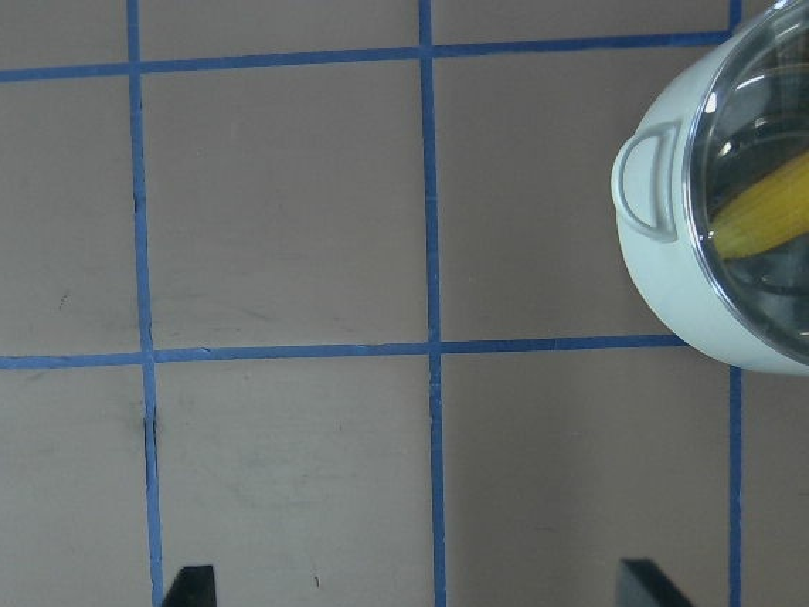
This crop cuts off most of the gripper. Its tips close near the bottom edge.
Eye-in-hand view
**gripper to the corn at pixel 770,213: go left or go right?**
That's right.

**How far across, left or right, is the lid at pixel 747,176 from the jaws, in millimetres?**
Just about 269 mm right.

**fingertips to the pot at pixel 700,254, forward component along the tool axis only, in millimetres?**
About 239 mm, forward only.

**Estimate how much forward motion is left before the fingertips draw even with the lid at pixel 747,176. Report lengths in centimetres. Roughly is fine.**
That'd be 33 cm.

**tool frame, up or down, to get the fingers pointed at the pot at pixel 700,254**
Shift up.

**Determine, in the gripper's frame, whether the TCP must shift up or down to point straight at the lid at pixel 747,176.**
You'd move up.

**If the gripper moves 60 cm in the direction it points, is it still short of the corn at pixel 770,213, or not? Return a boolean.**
False

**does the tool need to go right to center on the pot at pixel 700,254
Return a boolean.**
True

